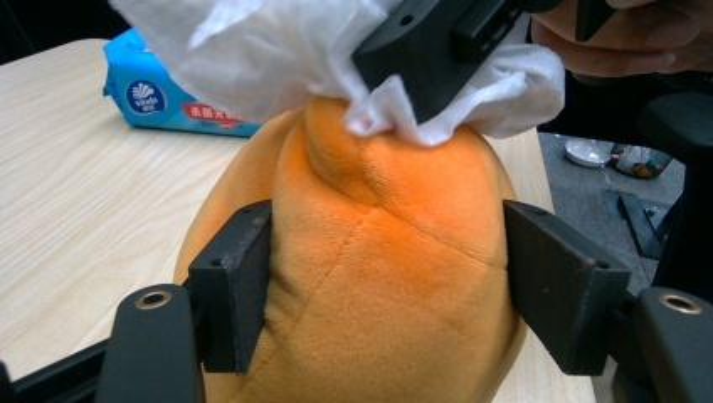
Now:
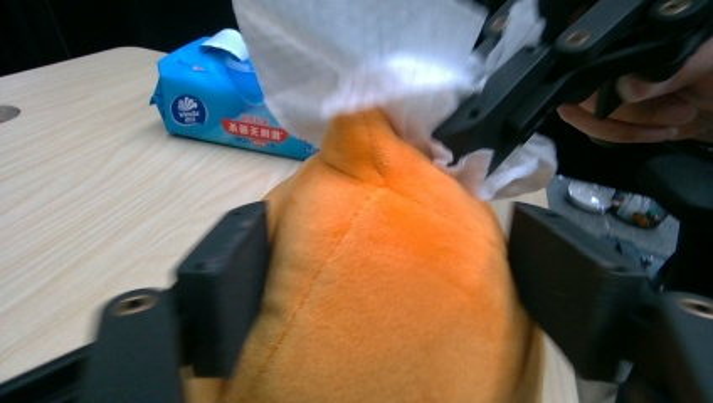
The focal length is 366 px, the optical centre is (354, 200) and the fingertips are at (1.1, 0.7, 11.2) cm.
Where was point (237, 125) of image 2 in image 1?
[200, 108]
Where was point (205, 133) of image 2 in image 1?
[168, 121]
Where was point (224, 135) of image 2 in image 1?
[188, 121]
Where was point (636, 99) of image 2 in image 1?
[625, 4]
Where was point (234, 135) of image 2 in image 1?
[198, 119]
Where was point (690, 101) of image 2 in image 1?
[689, 15]
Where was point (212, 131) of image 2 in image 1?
[174, 118]
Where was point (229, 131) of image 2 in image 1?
[192, 116]
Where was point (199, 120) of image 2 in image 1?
[158, 107]
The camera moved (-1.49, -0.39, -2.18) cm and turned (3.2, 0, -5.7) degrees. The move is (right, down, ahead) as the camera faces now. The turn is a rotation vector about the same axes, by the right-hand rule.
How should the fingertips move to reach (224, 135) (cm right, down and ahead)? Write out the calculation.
In image 1: (188, 121)
Lens distortion: small
Corrected for the turn = (188, 121) rotated by (-3.2, 0, 5.7) degrees = (197, 126)
Disparity in x = 197 - 224 = -27 px
Pixels from centre = 197 - 354 = -157 px
Depth = (focal length * move right - pixels from centre * move ahead) / disparity = (366 * (-1.49) - (-157) * (-2.18)) / (-27) = (-545.34 - 342.26) / (-27) = -887.6 / (-27) = 32.9 cm
Right of the camera: about -11.8 cm
Down from the camera: about -6.0 cm
From the fingertips = (right, down, depth) - fingertips = (-11.8, -6.0, 32.9) - (1.1, 0.7, 11.2) = (-12.9, -6.7, 21.7) cm
Is that point where the fingertips would close? no
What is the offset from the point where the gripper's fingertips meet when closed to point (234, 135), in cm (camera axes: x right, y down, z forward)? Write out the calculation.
In image 1: (198, 119)
Lens distortion: small
Corrected for the turn = (198, 119) rotated by (-3.2, 0, 5.7) degrees = (208, 125)
Disparity in x = 208 - 234 = -26 px
Pixels from centre = 208 - 354 = -146 px
Depth = (focal length * move right - pixels from centre * move ahead) / disparity = (366 * (-1.49) - (-146) * (-2.18)) / (-26) = (-545.34 - 318.28) / (-26) = -863.62 / (-26) = 33.2 cm
Right of the camera: about -11.0 cm
Down from the camera: about -6.0 cm
From the fingertips = (right, down, depth) - fingertips = (-11.0, -6.0, 33.2) - (1.1, 0.7, 11.2) = (-12.1, -6.7, 22.0) cm
Is that point where the fingertips would close? no
